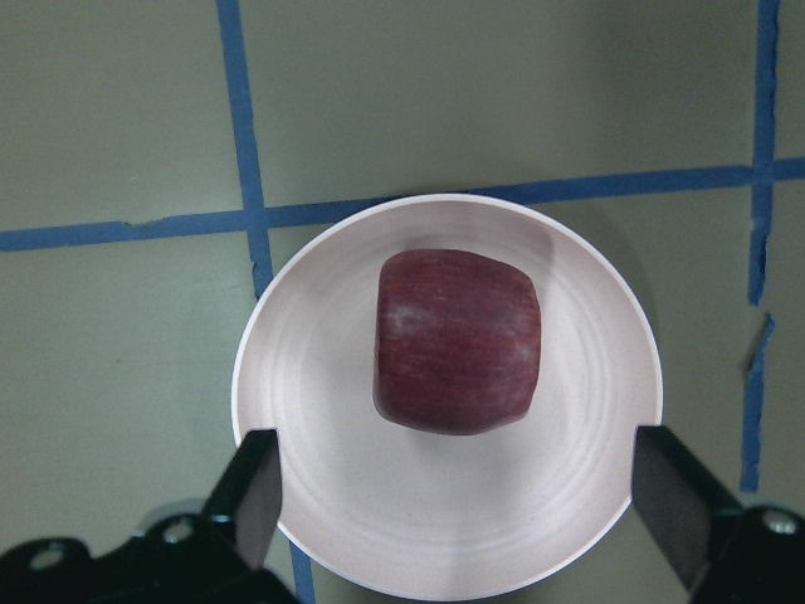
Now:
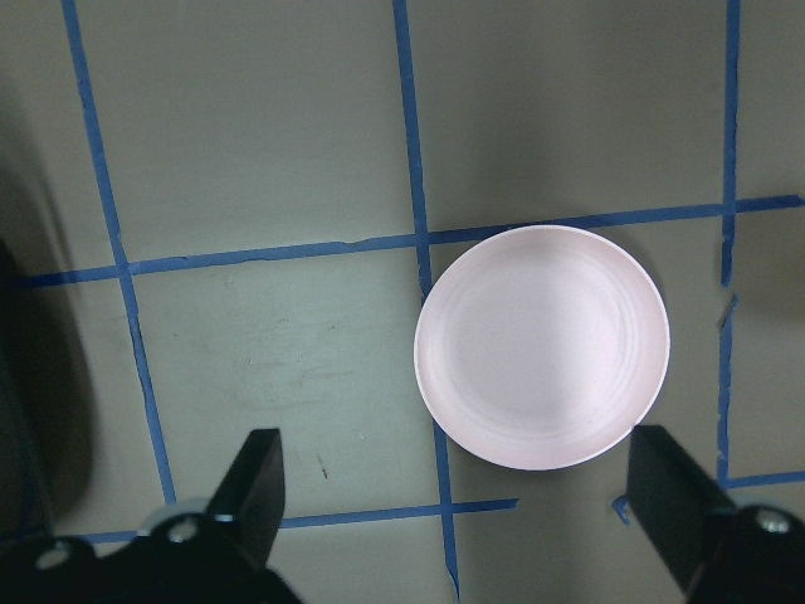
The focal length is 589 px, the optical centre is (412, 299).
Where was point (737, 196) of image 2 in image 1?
[777, 155]
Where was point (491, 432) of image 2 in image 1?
[372, 532]
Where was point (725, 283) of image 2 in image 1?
[754, 298]
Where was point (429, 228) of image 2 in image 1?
[267, 201]
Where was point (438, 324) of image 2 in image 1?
[278, 358]
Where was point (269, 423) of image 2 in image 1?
[31, 507]
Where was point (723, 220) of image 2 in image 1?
[754, 193]
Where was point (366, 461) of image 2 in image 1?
hidden
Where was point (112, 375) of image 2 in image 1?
out of view
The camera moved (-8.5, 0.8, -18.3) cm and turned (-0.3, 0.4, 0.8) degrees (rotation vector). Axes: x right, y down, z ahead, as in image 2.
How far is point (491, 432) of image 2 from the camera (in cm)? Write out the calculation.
Same point in image 1: (372, 532)
Lens distortion: small
Corrected for the turn = (372, 532) rotated by (0.3, -0.4, -0.8) degrees = (371, 529)
Disparity in x = 371 - 491 = -120 px
Pixels from centre = 371 - 412 = -41 px
Depth = (focal length · move right - pixels from centre · move ahead) / disparity = (589 · (-8.5) - (-41) · (-18.3)) / (-120) = (-5006.5 - 750.3) / (-120) = -5756.8 / (-120) = 48.0 cm
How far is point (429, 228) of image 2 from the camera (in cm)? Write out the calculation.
Same point in image 1: (267, 201)
Lens distortion: small
Corrected for the turn = (267, 201) rotated by (0.3, -0.4, -0.8) degrees = (261, 200)
Disparity in x = 261 - 429 = -168 px
Pixels from centre = 261 - 412 = -151 px
Depth = (focal length · move right - pixels from centre · move ahead) / disparity = (589 · (-8.5) - (-151) · (-18.3)) / (-168) = (-5006.5 - 2763.3) / (-168) = -7769.8 / (-168) = 46.2 cm
